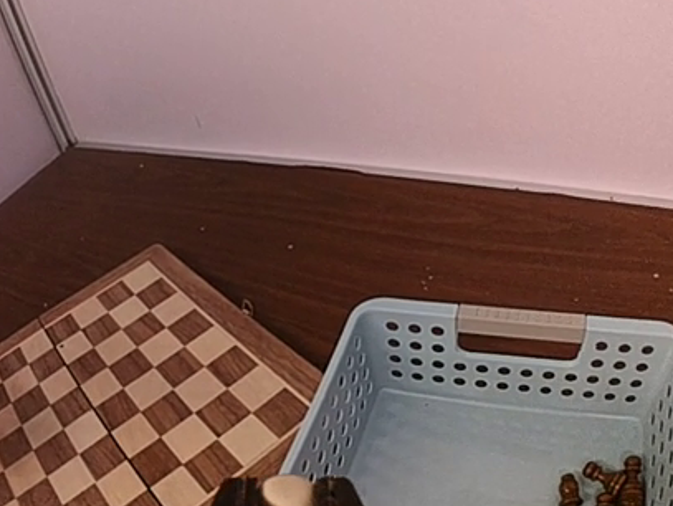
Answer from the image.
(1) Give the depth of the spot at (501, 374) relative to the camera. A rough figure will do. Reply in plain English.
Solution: Judging by eye, the spot at (501, 374) is 0.35 m from the camera.
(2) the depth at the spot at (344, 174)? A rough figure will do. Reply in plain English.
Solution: The spot at (344, 174) lies at roughly 0.63 m from the camera.
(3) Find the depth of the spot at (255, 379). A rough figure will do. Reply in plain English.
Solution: The spot at (255, 379) sits 0.39 m from the camera.
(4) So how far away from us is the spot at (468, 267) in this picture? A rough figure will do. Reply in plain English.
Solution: In camera coordinates, the spot at (468, 267) has a depth of 0.48 m.
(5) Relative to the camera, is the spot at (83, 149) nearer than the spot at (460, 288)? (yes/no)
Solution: No.
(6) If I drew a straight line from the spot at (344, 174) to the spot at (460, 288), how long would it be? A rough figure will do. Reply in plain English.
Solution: The straight-line distance between the spot at (344, 174) and the spot at (460, 288) is 0.22 m.
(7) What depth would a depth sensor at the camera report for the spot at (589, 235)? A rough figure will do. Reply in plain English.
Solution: From where the picture was taken, the spot at (589, 235) is about 0.48 m away.
